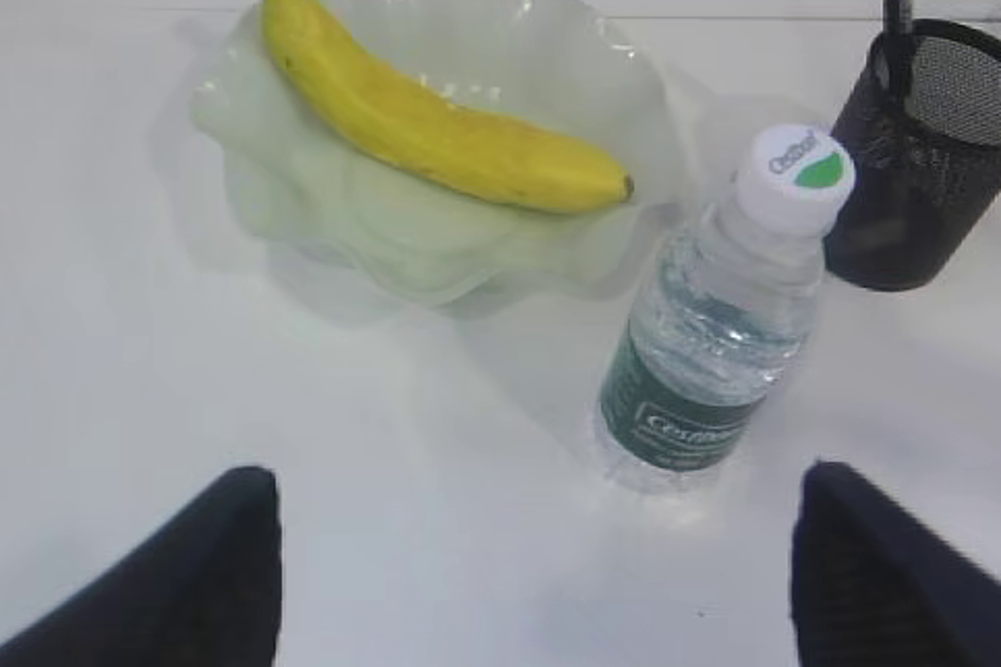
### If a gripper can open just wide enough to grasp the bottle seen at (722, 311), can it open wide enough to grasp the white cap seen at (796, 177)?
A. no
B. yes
B. yes

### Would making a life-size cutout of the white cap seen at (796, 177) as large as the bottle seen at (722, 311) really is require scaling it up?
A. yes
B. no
A. yes

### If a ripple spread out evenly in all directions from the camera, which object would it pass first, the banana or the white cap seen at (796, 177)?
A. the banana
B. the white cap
B. the white cap

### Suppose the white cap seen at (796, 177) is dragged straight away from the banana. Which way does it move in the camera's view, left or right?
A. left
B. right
B. right

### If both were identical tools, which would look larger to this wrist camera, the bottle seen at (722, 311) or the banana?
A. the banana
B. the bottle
B. the bottle

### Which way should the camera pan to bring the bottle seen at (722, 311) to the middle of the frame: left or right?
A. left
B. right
B. right

